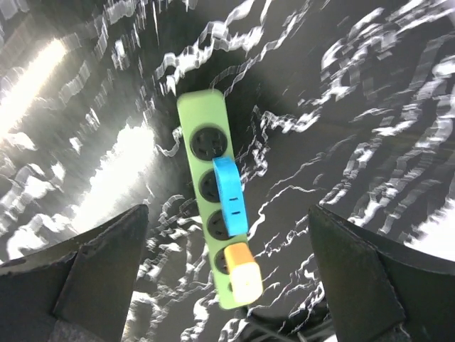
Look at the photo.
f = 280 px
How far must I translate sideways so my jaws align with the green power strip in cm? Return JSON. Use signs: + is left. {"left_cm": 2.6}
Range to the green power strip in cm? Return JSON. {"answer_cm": 27.3}
